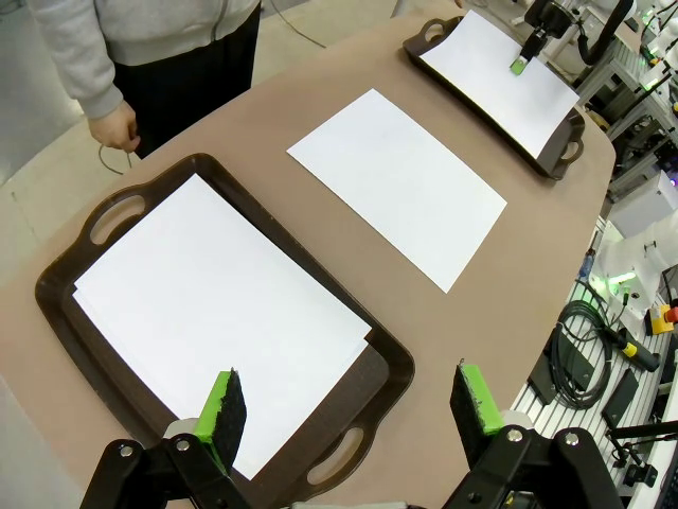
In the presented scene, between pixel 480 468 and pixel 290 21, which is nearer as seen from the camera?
pixel 480 468

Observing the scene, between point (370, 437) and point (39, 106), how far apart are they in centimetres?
206.8

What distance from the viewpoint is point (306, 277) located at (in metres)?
0.457

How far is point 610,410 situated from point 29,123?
244.9cm

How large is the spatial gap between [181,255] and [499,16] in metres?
3.372

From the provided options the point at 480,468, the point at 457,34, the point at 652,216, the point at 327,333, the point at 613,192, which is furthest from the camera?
the point at 613,192

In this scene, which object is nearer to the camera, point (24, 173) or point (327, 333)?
point (327, 333)

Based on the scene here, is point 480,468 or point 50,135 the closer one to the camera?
point 480,468

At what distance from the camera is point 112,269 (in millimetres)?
404

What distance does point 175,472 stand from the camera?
87 millimetres

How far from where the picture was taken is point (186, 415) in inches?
14.54

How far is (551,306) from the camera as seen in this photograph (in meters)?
0.539

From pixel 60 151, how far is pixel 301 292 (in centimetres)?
156.7

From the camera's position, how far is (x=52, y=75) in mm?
1477

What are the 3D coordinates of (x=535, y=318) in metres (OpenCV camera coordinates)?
(0.303, 0.094, 0.523)

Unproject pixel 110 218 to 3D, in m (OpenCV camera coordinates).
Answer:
(-0.283, -0.047, 0.421)

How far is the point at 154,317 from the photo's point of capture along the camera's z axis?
0.399 m

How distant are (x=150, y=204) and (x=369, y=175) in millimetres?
301

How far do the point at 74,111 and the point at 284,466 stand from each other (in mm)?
1839

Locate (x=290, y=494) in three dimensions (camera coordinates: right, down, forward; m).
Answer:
(-0.050, 0.259, 0.360)

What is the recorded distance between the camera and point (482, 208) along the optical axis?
1.869ft

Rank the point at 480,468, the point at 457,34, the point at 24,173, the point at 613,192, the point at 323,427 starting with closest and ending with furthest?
the point at 480,468
the point at 323,427
the point at 457,34
the point at 24,173
the point at 613,192

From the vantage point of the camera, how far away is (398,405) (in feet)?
1.420
